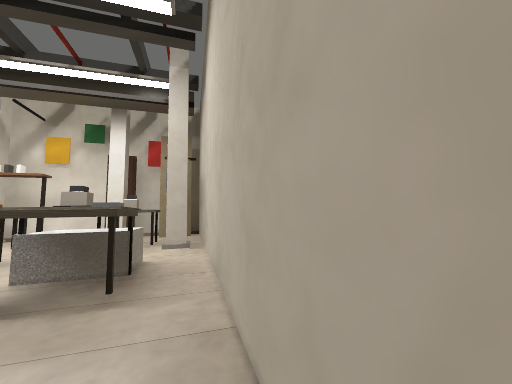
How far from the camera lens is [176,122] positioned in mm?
4237

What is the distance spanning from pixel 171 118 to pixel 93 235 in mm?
2754

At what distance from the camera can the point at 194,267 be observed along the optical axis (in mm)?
2517

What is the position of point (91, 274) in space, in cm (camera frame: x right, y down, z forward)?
(-160.3, 80.4, 213.7)

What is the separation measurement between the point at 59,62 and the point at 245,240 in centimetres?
604.9

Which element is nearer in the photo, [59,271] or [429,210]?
[429,210]

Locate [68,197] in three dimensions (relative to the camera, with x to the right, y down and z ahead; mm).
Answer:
(-3072, 90, 3593)

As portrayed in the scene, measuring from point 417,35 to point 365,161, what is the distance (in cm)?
14.9

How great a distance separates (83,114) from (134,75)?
2934mm

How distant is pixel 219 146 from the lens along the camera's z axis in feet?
6.512

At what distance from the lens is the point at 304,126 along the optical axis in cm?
48.3

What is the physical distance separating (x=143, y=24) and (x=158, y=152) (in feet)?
12.388

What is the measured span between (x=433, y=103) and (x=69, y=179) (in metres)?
8.050

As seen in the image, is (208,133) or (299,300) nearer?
(299,300)

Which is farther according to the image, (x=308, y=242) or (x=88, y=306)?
(x=88, y=306)

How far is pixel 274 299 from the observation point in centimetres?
64.6

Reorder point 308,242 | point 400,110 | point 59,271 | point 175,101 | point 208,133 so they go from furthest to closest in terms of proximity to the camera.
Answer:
1. point 175,101
2. point 208,133
3. point 59,271
4. point 308,242
5. point 400,110

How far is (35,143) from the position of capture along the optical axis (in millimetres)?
6029

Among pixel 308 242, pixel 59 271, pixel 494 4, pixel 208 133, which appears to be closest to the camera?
pixel 494 4

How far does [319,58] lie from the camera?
42.8 centimetres

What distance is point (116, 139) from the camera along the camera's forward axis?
571.8 centimetres

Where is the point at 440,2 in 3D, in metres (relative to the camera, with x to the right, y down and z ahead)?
(0.184, -0.189, 0.219)

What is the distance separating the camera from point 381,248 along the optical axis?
28.4cm
